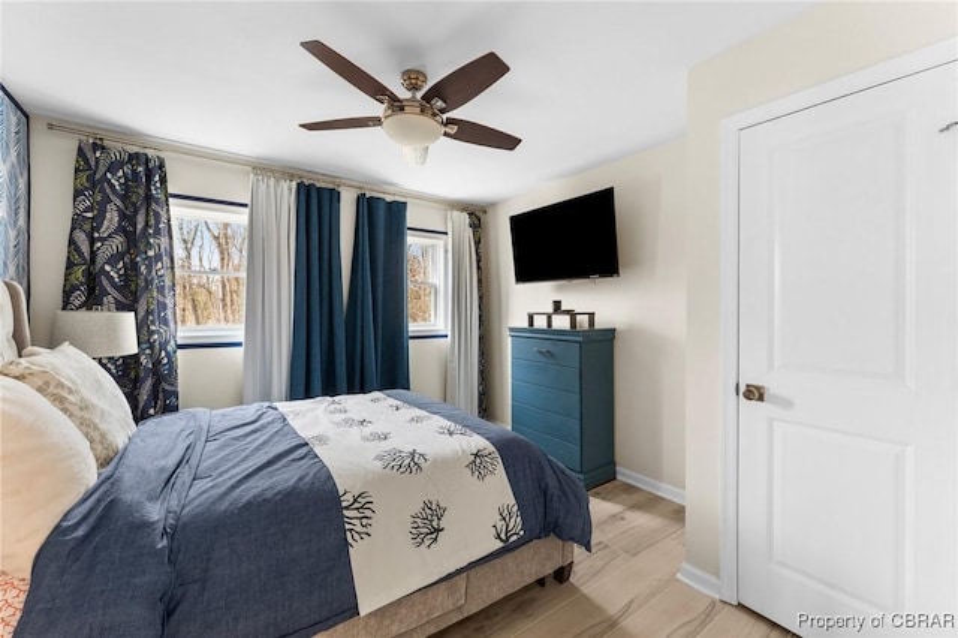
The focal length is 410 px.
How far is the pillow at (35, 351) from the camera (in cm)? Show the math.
Endpoints: (20, 355), (51, 350)
True size: about 13.0 cm
Apparent size = sqrt((51 - 20)^2 + (355 - 350)^2) = 31 px
Depth = focal length * true size / apparent size = 410 * 13.0 / 31 = 171.9 cm
